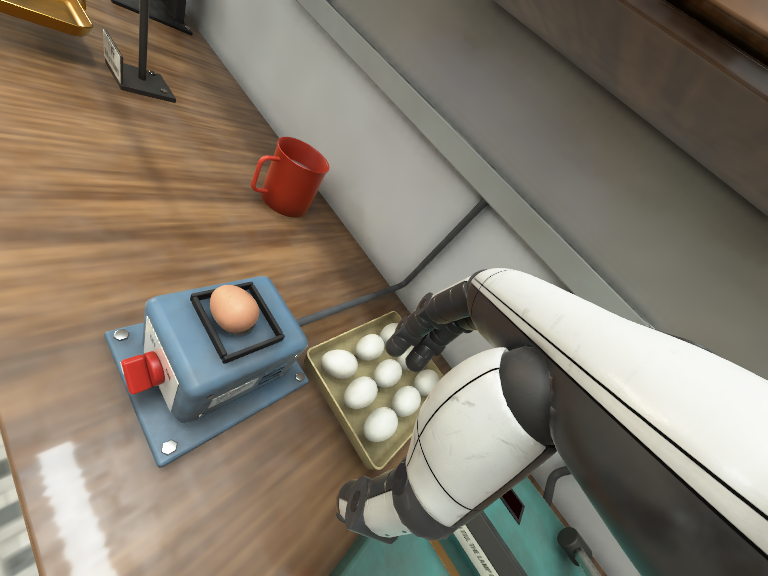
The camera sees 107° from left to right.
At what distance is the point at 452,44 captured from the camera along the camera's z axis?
0.508 m

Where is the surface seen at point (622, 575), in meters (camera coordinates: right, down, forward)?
(0.441, 0.531, 0.523)

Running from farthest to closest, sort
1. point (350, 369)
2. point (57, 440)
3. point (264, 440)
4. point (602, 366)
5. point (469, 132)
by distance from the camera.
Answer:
point (469, 132), point (350, 369), point (264, 440), point (57, 440), point (602, 366)

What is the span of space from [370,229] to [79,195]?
1.676 feet

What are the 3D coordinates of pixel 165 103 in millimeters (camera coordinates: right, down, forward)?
(-505, -427, 655)

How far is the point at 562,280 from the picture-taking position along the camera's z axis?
0.463m

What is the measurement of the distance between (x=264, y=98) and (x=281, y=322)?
0.834m

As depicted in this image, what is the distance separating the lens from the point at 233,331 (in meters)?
0.296

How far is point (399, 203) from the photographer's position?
25.45 inches

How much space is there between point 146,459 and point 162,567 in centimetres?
9.6

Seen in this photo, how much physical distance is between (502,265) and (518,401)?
19.30 inches

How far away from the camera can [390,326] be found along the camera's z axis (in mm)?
560

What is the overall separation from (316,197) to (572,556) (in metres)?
0.842

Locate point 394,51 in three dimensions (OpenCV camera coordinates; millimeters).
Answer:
(21, -482, 577)

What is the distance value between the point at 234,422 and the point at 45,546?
0.155 meters

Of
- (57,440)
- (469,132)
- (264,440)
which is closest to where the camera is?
(57,440)

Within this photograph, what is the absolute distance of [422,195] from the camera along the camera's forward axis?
0.607 meters

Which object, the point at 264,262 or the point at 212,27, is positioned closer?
the point at 264,262

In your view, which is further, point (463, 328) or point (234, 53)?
point (234, 53)

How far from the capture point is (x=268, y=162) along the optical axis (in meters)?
0.742

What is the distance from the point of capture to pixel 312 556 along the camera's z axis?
12.58 inches

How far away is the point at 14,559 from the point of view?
0.675 m

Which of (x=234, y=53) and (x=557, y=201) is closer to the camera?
(x=557, y=201)
